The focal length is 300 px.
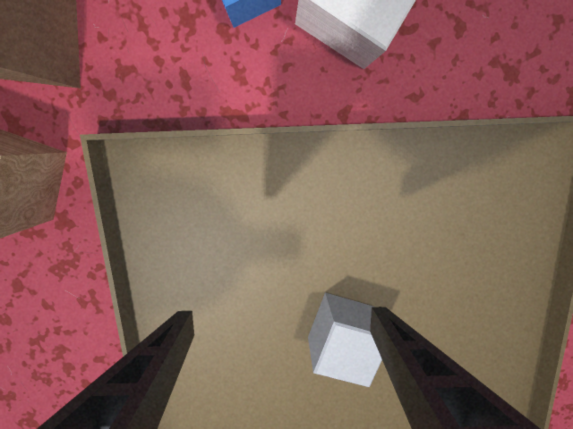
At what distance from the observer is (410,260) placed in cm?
18.9

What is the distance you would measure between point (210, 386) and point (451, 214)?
7.68 inches

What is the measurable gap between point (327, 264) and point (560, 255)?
14.8cm

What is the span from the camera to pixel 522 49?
6.48 inches

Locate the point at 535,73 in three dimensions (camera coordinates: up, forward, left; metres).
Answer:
(0.079, 0.168, -0.139)

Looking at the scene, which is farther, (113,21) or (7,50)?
(113,21)

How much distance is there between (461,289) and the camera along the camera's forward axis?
19.5 cm

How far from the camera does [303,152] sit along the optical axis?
0.563 feet

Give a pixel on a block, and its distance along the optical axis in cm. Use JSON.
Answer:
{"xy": [344, 341], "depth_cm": 16.3}

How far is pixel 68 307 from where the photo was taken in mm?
194

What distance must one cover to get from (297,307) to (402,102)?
139mm

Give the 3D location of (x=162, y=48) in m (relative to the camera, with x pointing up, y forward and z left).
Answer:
(0.088, 0.160, 0.066)

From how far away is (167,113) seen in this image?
168 millimetres

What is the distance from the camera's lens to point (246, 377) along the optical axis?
20.7cm

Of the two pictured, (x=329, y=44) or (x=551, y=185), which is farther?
(x=551, y=185)

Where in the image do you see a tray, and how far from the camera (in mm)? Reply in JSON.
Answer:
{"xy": [347, 234], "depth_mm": 184}

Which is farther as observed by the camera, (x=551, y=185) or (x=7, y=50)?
(x=551, y=185)

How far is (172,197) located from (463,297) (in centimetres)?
19.4

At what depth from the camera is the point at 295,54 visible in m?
0.162
